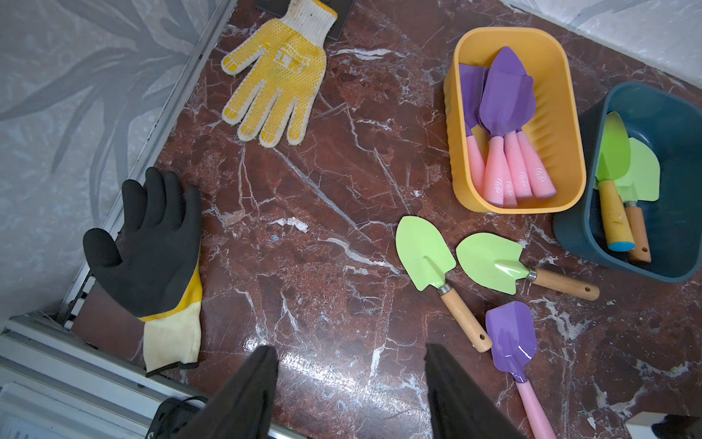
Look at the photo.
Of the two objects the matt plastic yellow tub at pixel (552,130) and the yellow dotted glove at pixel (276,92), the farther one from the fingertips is the matt plastic yellow tub.
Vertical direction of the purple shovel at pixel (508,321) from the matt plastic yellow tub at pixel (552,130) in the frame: down
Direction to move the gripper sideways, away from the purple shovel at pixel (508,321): left.
